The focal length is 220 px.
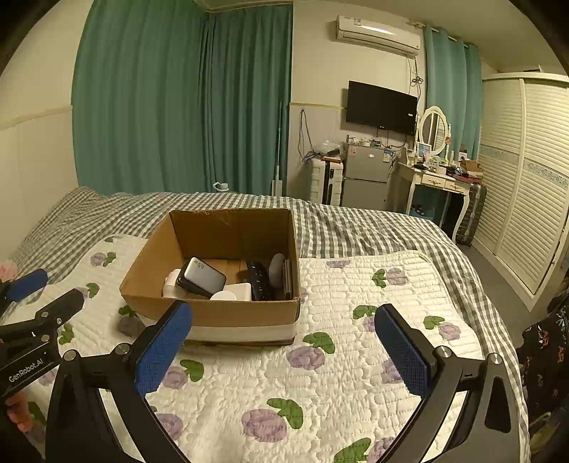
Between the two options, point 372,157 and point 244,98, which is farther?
point 244,98

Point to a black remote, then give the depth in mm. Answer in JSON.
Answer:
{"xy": [259, 280], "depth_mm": 342}

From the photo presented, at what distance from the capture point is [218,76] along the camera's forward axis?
1.785 m

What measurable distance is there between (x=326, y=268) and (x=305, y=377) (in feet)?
0.693

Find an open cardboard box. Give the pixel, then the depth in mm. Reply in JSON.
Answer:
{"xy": [245, 315], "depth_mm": 220}

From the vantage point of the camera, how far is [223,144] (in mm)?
2148

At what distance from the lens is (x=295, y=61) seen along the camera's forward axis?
1661 millimetres

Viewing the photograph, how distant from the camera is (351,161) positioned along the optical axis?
1698mm

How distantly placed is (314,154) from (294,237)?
1.904 meters

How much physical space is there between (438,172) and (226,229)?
2.097 meters

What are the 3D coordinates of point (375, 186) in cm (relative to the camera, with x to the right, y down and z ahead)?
(81.2, -47.0, 181.3)

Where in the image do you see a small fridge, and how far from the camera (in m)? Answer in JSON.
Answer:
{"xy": [366, 175], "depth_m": 1.753}

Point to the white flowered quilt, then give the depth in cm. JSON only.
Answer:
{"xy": [356, 356], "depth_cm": 23.8}

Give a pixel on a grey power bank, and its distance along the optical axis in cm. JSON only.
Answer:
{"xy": [203, 274], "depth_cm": 30.5}

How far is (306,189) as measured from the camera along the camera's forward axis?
205.4cm

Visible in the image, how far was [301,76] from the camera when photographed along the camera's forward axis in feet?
5.670

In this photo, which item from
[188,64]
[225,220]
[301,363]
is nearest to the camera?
[301,363]

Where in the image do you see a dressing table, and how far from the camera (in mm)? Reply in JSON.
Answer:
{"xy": [437, 182], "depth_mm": 1564}

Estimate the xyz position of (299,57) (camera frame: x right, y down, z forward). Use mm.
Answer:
(156, -1802, 1630)

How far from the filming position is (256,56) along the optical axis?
164.9 centimetres

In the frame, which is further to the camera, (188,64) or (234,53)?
(234,53)

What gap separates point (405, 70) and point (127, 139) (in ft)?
8.311

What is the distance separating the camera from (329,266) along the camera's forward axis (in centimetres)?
40.1
